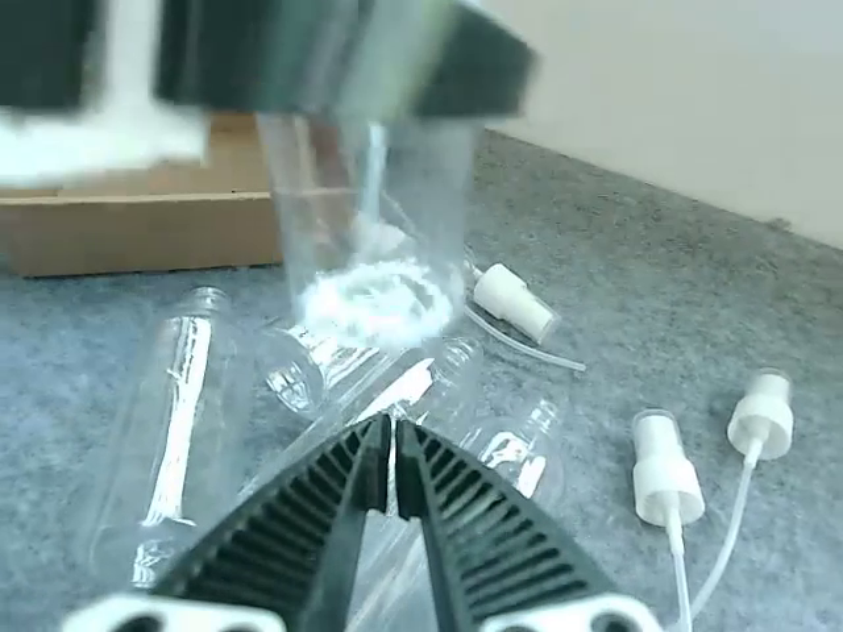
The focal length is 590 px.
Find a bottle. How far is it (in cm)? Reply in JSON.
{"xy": [171, 473], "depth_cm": 20.9}
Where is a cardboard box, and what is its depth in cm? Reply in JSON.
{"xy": [167, 216], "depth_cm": 26.3}
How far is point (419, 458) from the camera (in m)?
0.11
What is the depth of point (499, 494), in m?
0.10
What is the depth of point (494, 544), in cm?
8.9
